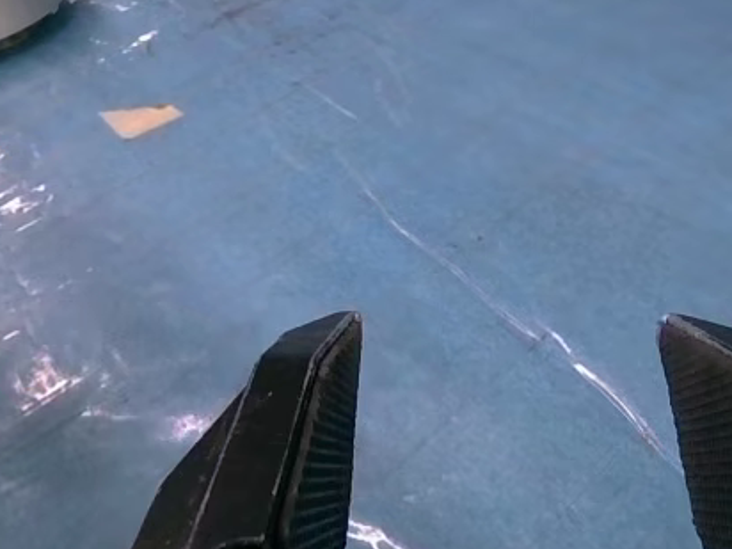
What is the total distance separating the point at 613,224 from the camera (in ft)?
0.658

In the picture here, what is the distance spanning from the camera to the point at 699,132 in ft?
0.732

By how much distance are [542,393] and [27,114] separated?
250 millimetres

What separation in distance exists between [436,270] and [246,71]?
14.9 centimetres

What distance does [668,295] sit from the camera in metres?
0.179

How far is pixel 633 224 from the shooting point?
0.653 ft

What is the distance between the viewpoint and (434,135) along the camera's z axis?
24.6 cm

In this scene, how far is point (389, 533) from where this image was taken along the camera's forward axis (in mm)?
149

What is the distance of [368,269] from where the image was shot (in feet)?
0.673

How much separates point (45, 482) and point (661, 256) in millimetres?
169

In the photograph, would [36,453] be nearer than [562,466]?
No

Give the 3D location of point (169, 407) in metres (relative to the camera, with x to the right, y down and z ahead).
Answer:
(-0.049, 0.034, 0.183)

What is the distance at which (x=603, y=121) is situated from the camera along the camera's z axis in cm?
23.6

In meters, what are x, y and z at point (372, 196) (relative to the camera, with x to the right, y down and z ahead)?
(0.003, -0.025, 0.229)

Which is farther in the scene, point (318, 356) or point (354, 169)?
point (354, 169)

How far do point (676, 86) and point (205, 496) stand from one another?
0.766 feet

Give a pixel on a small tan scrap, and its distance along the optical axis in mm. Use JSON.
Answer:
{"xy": [141, 121], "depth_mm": 287}

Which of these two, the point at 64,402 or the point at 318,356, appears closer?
the point at 318,356
